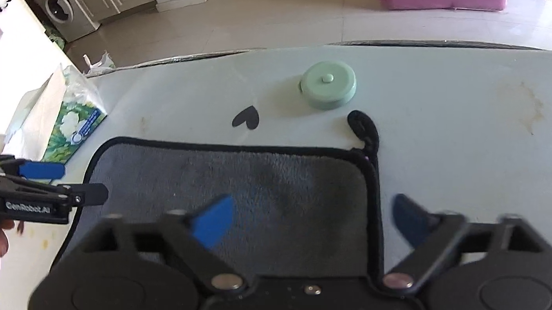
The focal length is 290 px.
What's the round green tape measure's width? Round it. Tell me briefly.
5 cm or so.

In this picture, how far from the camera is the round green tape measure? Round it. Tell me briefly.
26 cm from the camera.

